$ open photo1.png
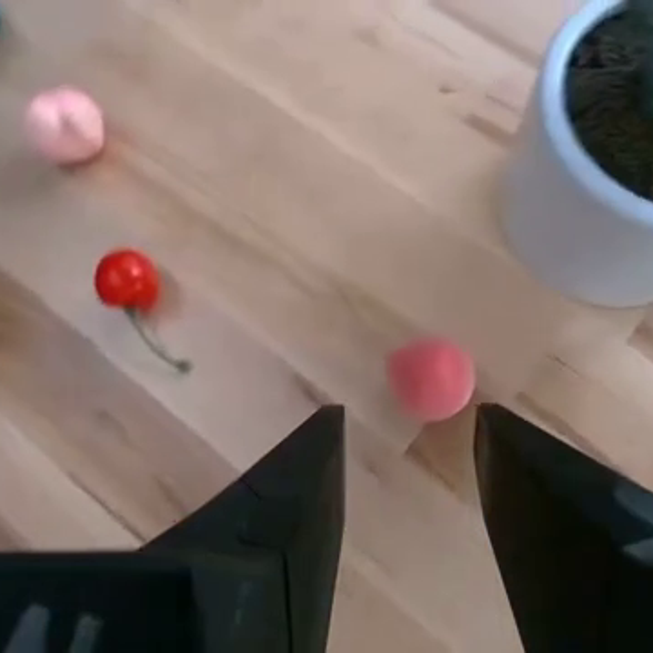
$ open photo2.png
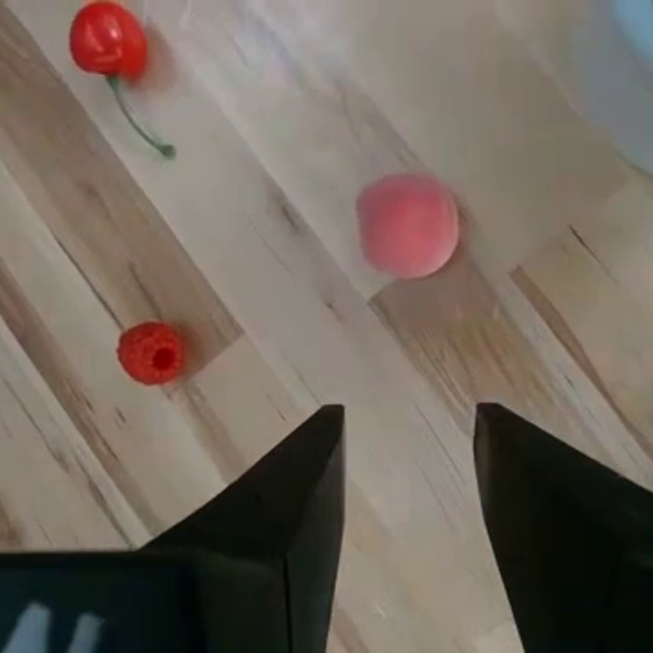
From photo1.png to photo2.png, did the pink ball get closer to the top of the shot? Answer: yes
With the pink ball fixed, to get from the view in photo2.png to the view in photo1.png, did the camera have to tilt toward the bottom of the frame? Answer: no
